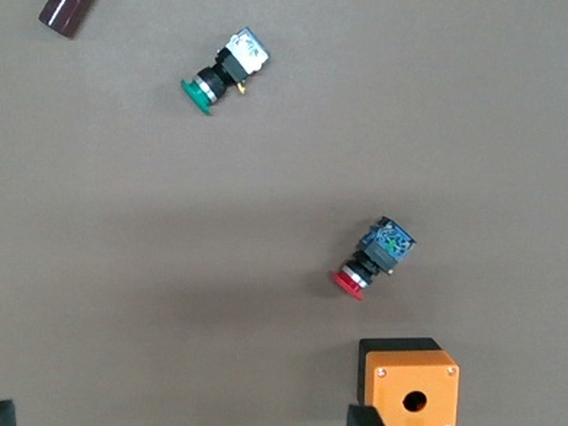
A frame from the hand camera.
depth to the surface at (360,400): 58.6 centimetres
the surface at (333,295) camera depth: 56.7 centimetres
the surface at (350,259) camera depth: 56.0 centimetres
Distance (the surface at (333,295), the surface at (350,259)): 4.1 centimetres
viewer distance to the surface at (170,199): 53.4 centimetres
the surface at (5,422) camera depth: 13.5 centimetres
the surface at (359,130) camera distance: 53.9 centimetres
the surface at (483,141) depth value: 55.2 centimetres
